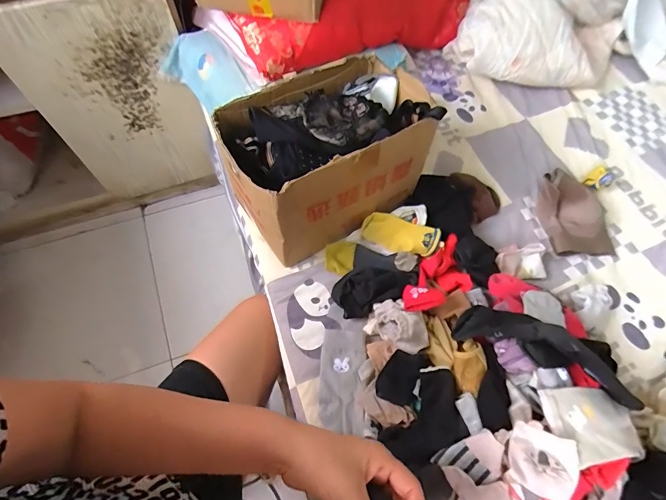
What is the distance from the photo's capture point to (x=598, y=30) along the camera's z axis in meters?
0.966

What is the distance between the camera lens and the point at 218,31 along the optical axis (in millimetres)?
858

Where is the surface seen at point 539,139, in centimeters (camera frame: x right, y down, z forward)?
(47.6, -25.5, 86.8)

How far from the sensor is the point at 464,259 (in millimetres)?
640

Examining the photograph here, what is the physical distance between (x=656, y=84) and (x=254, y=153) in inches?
42.02

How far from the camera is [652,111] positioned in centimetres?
91.4

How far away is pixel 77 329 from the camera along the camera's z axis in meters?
1.182

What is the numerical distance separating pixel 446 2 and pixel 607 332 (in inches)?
31.56

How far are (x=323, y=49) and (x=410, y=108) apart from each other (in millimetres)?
299

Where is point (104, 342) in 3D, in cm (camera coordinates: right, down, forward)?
(-72.7, 29.3, 119.4)

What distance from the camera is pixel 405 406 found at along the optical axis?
21.36 inches

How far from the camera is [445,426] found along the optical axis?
0.498 metres

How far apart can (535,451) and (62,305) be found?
1.315m

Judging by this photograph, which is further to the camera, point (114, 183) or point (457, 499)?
point (114, 183)

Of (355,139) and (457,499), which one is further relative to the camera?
(355,139)

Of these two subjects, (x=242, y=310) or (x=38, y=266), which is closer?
(x=242, y=310)

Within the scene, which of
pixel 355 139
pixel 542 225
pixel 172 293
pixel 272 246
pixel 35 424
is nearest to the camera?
pixel 35 424

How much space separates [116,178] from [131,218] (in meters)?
0.175

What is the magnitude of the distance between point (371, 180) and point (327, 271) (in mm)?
173

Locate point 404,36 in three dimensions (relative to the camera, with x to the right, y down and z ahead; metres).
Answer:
(0.169, -0.502, 0.884)

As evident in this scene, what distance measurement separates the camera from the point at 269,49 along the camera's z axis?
73.8cm

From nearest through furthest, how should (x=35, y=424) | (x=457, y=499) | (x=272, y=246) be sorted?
1. (x=35, y=424)
2. (x=457, y=499)
3. (x=272, y=246)

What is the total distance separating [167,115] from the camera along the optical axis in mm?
1002
